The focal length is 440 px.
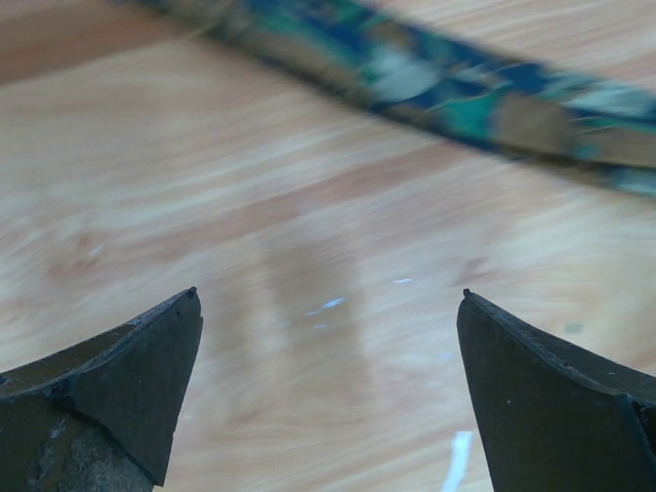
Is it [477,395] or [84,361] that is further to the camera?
[477,395]

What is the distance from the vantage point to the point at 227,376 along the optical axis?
22.0 centimetres

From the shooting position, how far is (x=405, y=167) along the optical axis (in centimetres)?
23.3

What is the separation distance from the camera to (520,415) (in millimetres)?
100

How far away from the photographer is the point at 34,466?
65 mm

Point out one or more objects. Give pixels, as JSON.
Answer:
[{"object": "patterned tie", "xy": [526, 104]}]

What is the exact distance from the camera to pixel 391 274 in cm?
23.0

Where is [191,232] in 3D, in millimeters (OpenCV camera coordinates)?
(-68, -7, 221)

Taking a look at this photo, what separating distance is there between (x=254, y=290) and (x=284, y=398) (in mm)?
56

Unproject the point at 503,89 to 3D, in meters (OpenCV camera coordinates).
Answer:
(0.091, -0.081, 0.228)

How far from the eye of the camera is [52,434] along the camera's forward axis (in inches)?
2.71

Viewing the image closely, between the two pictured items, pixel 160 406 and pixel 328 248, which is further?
pixel 328 248

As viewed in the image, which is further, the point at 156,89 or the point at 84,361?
the point at 156,89

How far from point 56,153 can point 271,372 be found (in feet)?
0.49

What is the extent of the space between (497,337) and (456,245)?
0.12 meters

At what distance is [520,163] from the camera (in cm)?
23.9

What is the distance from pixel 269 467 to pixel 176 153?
6.46 inches

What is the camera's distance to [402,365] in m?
0.23
